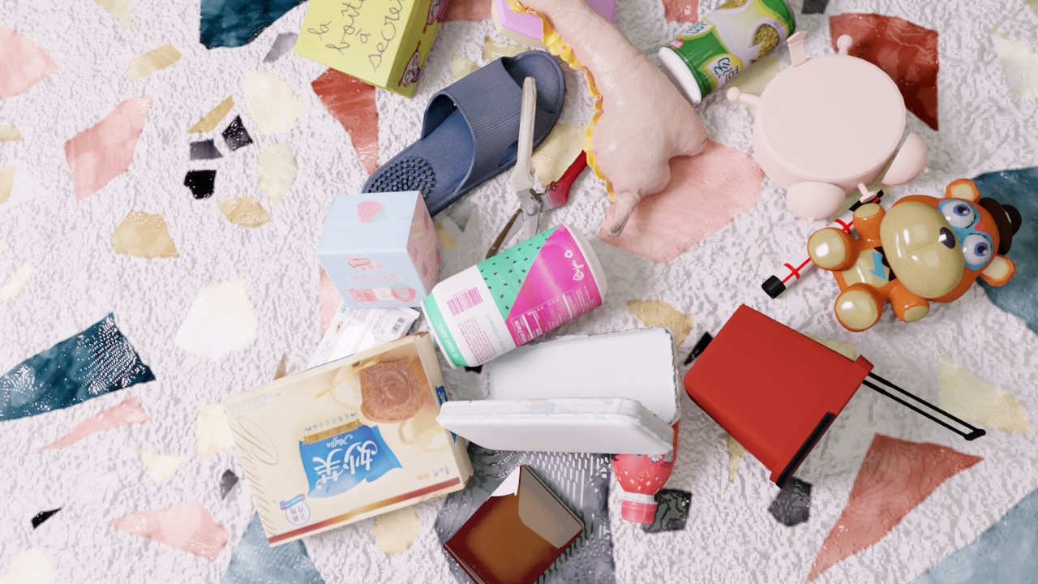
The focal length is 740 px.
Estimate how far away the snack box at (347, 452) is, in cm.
72.8
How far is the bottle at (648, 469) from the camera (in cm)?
68.7
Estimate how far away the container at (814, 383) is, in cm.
62.4
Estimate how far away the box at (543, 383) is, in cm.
65.7
